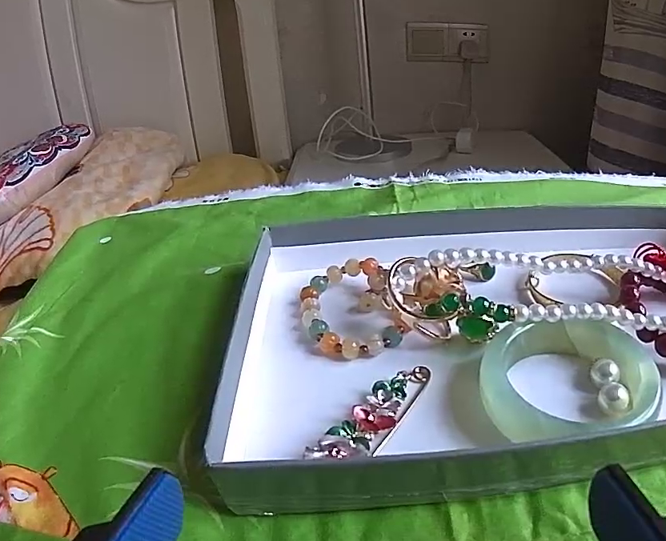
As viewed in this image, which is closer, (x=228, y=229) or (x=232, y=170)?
(x=228, y=229)

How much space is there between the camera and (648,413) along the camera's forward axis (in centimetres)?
15.1

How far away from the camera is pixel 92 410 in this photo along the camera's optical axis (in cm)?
21.6

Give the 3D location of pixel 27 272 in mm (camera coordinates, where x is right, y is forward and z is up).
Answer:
(-474, 661, 12)

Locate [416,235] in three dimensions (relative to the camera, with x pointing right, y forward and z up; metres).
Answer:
(0.049, 0.290, 0.021)

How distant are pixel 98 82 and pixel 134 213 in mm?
717

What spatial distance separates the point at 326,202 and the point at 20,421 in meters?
0.264

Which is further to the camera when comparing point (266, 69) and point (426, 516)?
point (266, 69)

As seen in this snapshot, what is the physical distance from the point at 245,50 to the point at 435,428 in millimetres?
916

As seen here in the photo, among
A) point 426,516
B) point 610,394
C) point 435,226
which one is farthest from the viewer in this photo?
point 435,226

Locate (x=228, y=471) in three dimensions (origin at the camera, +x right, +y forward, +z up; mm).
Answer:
(-35, 146, -63)

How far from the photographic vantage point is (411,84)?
0.989 metres

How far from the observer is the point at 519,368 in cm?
20.4

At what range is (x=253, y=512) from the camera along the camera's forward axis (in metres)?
0.160

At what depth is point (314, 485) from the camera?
149 millimetres

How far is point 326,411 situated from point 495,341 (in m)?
0.077

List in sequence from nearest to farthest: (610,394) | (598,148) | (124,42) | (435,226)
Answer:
(610,394), (435,226), (598,148), (124,42)

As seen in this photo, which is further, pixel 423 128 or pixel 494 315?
pixel 423 128

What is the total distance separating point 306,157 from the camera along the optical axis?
3.186 ft

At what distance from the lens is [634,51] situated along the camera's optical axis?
654 mm

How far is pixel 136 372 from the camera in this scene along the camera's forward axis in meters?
0.237

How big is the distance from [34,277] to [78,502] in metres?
0.615

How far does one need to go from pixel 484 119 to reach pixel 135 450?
101.2cm
